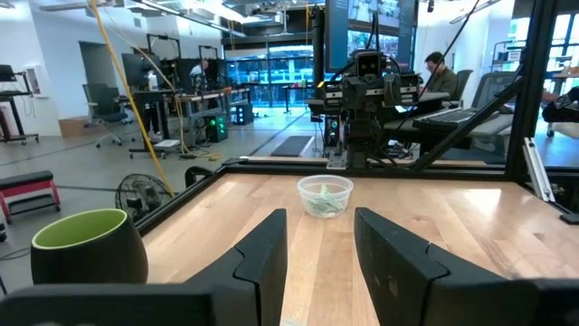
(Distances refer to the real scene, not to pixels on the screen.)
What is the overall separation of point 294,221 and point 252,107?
18.226 feet

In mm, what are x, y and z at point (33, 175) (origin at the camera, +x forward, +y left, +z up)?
(2811, 2504, -87)

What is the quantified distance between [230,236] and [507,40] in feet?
17.98

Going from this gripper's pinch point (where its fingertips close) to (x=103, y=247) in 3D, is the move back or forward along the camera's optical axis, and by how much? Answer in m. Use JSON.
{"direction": "forward", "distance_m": 0.181}

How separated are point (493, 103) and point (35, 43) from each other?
7.06m

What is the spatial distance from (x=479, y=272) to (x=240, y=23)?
640.0 centimetres

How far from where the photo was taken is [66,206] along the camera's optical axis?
286.5 cm

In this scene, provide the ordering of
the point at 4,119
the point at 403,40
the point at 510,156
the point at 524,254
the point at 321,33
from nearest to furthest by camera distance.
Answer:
the point at 524,254
the point at 510,156
the point at 321,33
the point at 403,40
the point at 4,119

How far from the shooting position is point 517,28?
4.30 m

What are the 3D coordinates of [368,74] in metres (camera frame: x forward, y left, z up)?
(0.604, -0.159, 0.189)

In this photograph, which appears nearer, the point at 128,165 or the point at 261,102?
the point at 128,165

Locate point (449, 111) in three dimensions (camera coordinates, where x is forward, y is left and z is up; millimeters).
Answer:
(1188, -642, 222)

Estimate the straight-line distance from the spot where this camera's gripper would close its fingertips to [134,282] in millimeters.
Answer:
299

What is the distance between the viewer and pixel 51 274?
0.27 metres

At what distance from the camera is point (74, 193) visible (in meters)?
3.18

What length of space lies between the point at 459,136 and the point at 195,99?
4.72 m

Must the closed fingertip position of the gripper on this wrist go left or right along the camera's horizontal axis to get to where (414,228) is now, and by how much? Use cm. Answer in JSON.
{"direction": "right", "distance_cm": 19.8}

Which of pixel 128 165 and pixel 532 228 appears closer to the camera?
pixel 532 228

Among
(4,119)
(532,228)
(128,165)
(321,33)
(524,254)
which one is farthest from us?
(4,119)

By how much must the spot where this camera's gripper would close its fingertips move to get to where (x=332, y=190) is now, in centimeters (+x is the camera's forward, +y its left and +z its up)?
(49.0, -7.3, -3.1)

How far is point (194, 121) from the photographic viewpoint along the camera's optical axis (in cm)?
507.8

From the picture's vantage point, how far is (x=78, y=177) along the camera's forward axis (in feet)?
12.23

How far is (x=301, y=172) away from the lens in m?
0.79

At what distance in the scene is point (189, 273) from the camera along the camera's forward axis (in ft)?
1.31

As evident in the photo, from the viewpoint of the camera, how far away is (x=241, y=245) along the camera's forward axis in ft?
0.25

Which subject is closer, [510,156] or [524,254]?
[524,254]

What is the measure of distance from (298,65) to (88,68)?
417.3 centimetres
